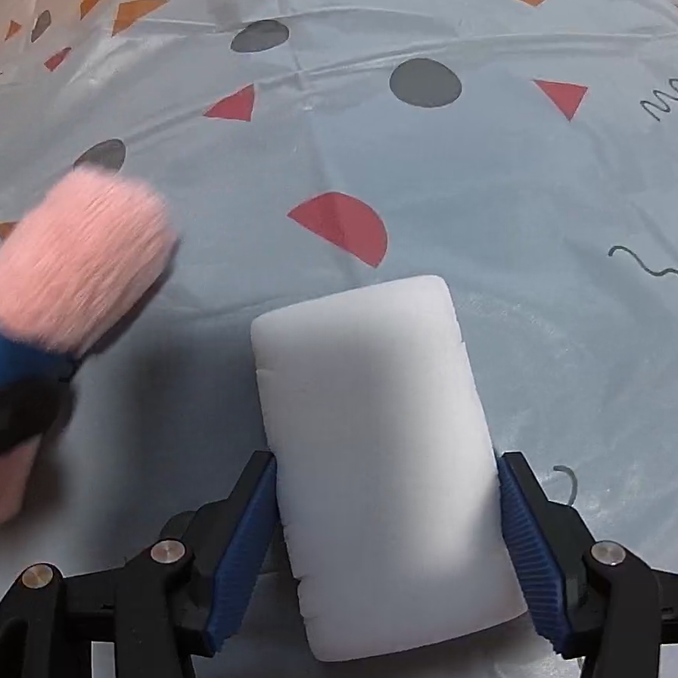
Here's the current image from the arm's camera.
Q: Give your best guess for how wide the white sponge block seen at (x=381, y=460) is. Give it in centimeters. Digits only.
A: 5.5
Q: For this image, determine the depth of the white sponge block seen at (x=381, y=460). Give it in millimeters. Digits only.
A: 110
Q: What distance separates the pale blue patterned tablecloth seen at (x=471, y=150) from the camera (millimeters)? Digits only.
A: 167
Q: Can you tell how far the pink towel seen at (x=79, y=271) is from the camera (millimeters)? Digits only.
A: 115
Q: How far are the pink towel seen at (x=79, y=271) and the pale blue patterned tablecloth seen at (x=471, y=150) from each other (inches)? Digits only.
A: 5.7
